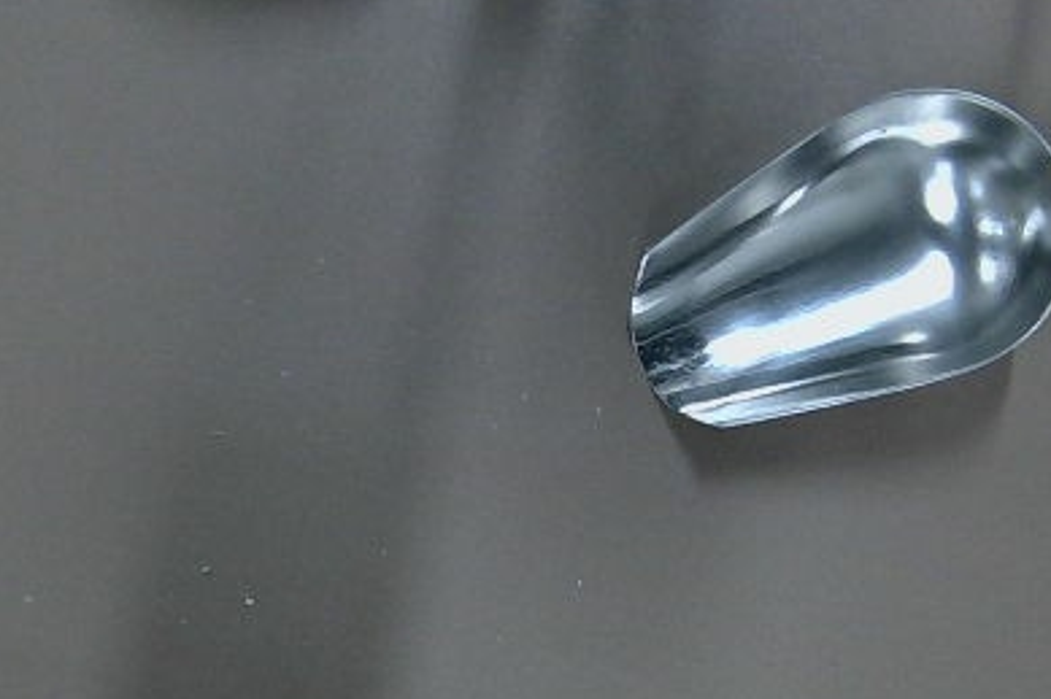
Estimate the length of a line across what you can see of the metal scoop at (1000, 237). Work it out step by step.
Physical size: about 8.7 cm
Opposite edges: (927, 90), (1042, 320)
Size in pixels = sqrt((1042 - 927)^2 + (320 - 90)^2) = 257 px
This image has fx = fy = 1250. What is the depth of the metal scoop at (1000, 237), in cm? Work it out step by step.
Depth = focal length * physical size / size in pixels = 1250 * 8.7 / 257 = 42.3 cm
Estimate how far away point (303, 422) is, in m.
0.453
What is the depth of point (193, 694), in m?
0.444
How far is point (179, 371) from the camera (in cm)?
45.6
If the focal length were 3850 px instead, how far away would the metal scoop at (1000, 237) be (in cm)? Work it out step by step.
Depth = focal length * physical size / size in pixels = 3850 * 8.7 / 257 = 130.3 cm
